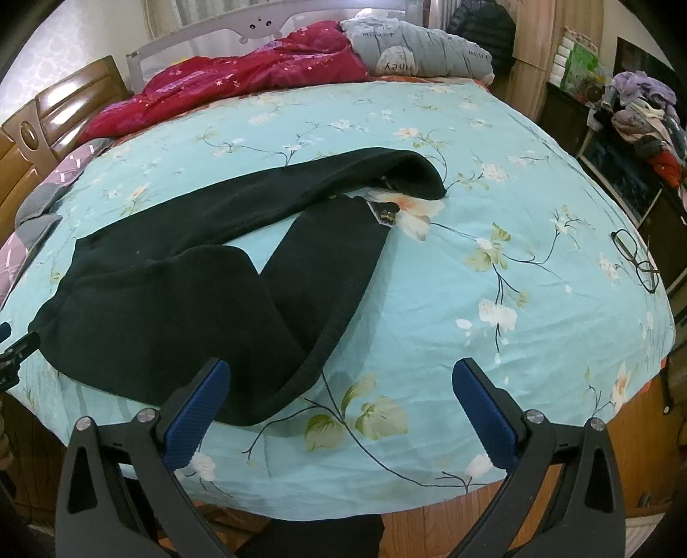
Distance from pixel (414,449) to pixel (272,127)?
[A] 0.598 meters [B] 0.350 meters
[A]
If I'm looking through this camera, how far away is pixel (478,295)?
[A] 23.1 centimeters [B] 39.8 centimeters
[A]
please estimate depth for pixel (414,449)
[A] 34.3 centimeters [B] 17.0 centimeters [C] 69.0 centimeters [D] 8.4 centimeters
[B]
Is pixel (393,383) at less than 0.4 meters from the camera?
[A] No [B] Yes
[B]
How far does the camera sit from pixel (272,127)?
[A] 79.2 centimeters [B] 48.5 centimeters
[B]
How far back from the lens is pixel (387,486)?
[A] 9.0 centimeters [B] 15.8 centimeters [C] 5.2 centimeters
[B]
